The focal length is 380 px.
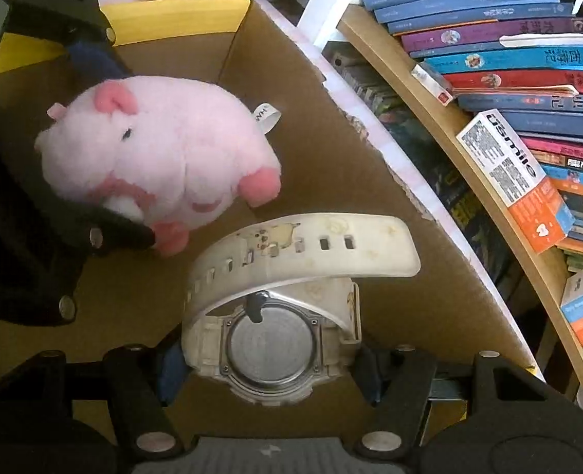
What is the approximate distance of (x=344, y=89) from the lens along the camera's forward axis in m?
0.38

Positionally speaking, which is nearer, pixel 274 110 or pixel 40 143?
pixel 40 143

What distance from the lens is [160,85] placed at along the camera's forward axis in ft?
0.46

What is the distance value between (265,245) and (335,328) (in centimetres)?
4.2

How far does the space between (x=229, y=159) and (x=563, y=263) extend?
373 millimetres

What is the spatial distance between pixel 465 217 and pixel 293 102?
357 mm

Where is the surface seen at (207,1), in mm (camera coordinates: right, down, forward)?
(-42, -122, 169)

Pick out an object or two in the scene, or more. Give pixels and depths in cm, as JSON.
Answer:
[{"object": "white wristwatch", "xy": [271, 349], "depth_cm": 12.3}, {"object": "pig", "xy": [158, 148], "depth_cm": 13.1}]

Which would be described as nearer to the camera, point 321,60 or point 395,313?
point 395,313

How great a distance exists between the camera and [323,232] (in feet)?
0.32

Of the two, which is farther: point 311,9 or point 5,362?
point 311,9

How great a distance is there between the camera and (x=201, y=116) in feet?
0.48

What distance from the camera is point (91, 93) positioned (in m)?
0.12

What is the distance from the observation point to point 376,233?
3.97 inches

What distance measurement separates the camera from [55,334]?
0.17 metres

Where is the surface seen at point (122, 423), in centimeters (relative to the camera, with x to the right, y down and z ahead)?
(-3.1, 3.4, 6.0)

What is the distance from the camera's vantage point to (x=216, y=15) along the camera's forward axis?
179 mm

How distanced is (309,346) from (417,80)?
0.36m
